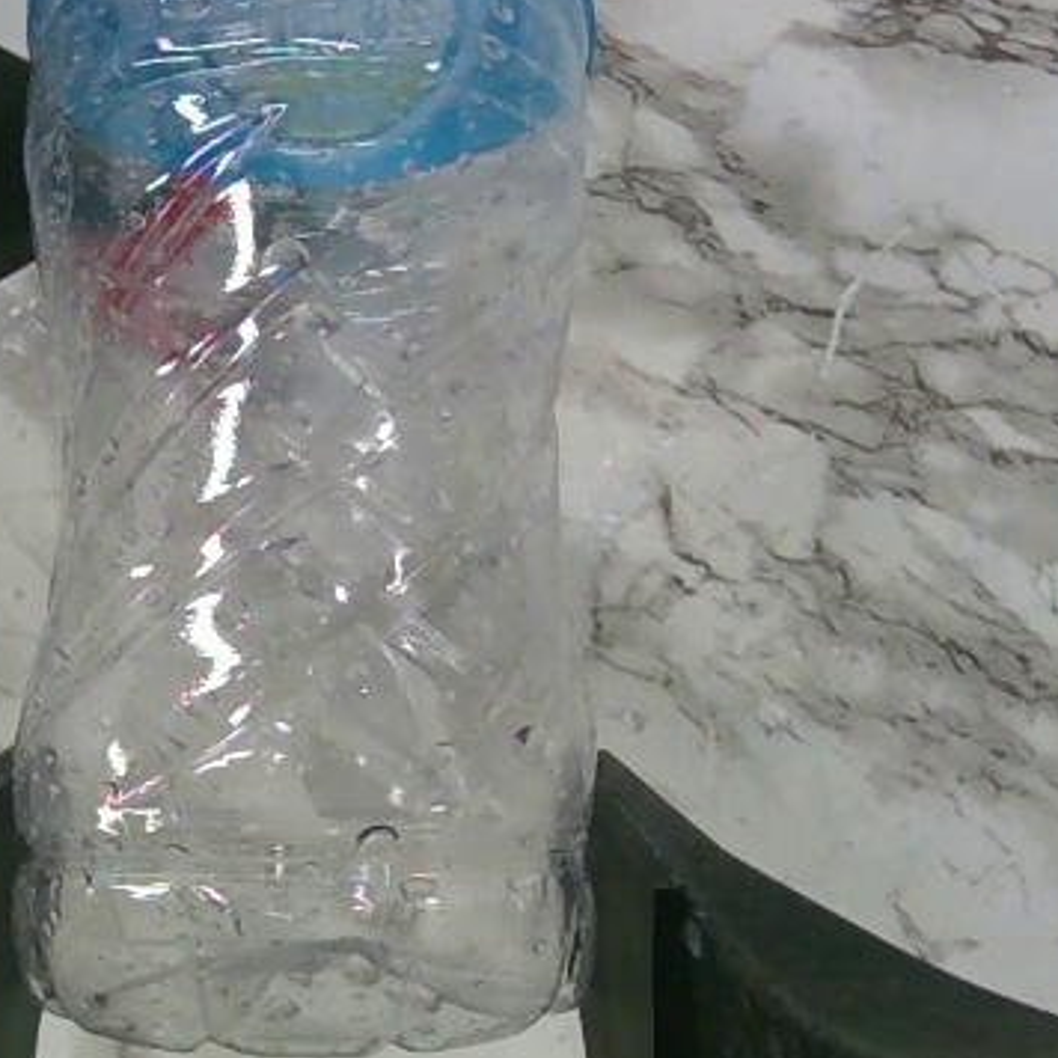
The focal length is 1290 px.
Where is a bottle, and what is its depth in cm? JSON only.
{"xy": [301, 729], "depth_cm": 10.8}
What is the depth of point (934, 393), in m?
0.300
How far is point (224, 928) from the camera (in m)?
0.106
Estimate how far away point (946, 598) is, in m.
0.294
